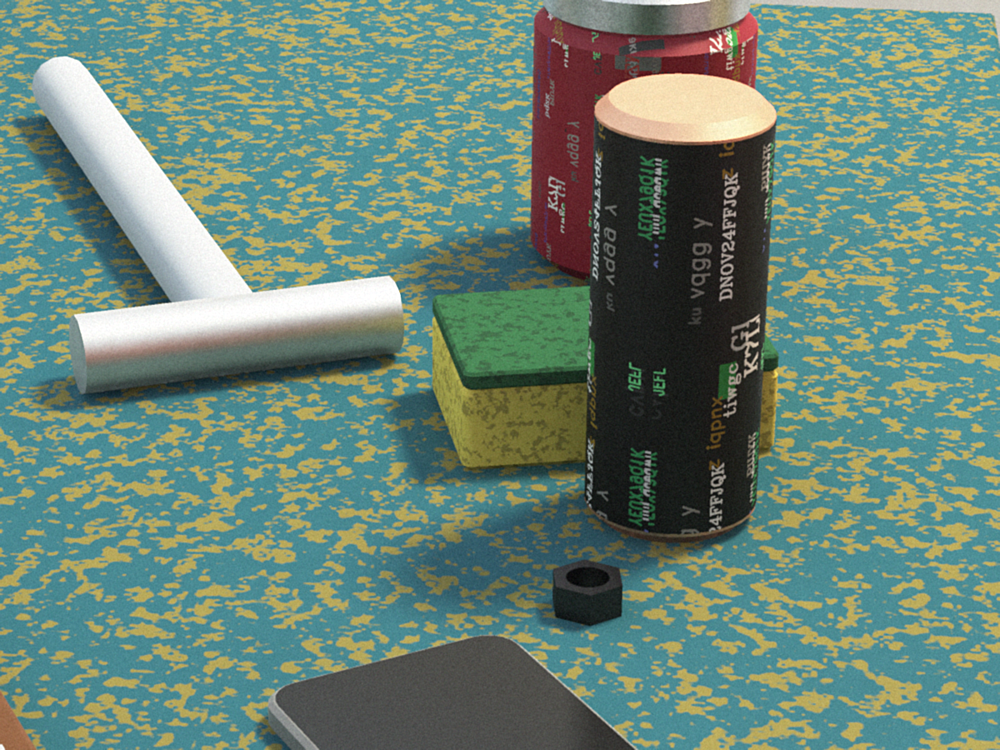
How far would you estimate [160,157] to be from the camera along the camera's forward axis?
3.992 ft

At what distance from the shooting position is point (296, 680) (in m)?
0.833

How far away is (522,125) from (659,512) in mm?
386

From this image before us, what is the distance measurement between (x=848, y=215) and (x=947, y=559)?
28.8cm

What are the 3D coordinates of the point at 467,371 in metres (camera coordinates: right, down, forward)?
(-0.010, -0.001, 0.942)

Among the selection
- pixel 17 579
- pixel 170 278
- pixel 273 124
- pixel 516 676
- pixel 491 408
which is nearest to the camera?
pixel 516 676

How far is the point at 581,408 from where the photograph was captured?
95.2 cm

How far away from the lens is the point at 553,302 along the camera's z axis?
994 mm

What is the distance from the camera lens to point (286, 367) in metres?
1.025

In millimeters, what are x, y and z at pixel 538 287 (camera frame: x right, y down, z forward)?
(14, -32, 1096)

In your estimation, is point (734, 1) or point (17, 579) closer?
point (17, 579)

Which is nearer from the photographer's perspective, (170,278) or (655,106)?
(655,106)

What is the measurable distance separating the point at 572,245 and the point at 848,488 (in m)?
0.187

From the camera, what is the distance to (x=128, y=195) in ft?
3.660

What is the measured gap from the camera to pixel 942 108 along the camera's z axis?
128.5 centimetres

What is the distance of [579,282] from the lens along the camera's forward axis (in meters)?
1.101

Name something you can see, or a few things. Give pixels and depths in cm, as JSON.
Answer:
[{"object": "nut", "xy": [587, 592], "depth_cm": 86.0}]

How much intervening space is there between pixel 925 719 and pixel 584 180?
0.321 meters
